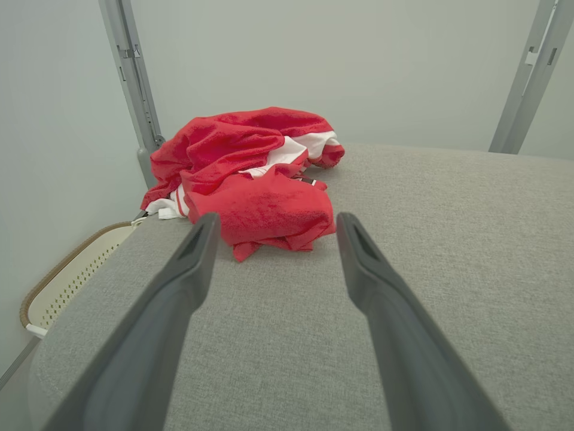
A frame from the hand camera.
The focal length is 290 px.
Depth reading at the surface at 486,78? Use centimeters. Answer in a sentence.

The distance between the lens and the surface at 486,78 is 69 cm.

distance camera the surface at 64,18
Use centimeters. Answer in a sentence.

Judging by eye, the surface at 64,18 is 53 cm from the camera.

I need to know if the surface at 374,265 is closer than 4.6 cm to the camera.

no

